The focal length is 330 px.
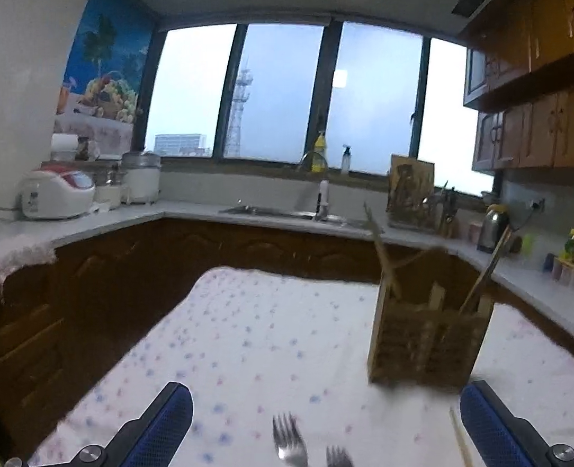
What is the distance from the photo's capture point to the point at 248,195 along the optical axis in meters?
2.052

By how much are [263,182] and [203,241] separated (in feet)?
2.161

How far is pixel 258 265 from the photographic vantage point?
1515 millimetres

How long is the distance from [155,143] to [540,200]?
8.426ft

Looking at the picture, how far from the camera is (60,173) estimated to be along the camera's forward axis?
1070 millimetres

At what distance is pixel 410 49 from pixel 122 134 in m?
2.078

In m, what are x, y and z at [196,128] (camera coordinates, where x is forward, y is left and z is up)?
(2.208, 0.655, 0.763)

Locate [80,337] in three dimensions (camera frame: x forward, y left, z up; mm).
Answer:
(965, 755, -328)

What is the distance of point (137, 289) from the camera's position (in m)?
1.374

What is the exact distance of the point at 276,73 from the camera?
6.902 ft

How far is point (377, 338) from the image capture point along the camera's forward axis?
1.247ft

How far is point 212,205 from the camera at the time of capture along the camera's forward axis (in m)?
1.914

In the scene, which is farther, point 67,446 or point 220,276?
point 220,276

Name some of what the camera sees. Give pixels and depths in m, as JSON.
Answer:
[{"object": "wooden utensil holder", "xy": [428, 341], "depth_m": 0.366}, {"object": "table", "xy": [241, 329], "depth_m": 0.505}]

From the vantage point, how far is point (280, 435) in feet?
0.903

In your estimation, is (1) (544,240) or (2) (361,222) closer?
(1) (544,240)

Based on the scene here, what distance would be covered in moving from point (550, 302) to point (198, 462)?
0.920 meters

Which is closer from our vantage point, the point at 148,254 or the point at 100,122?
the point at 148,254
